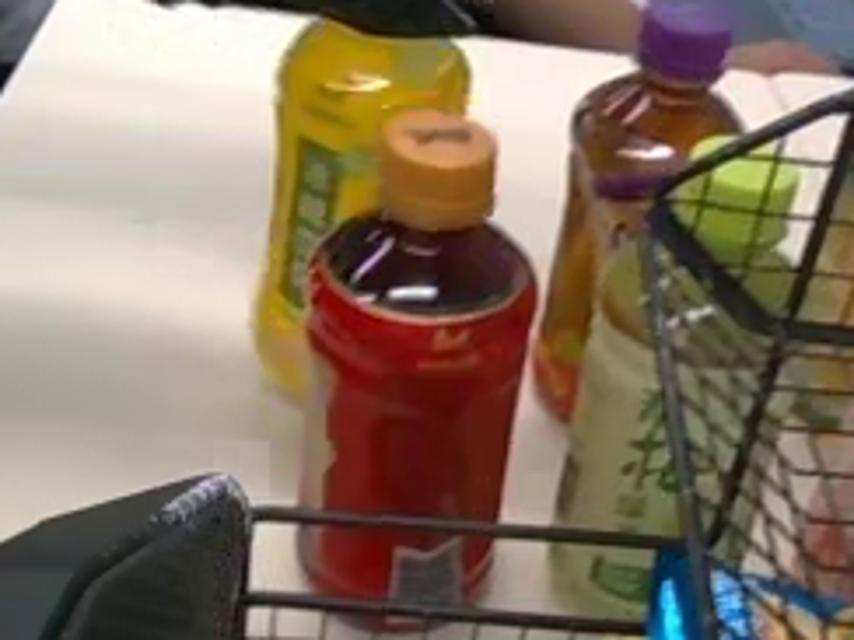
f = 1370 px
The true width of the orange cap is 2.7 centimetres.
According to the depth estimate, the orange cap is 32.5 centimetres from the camera.
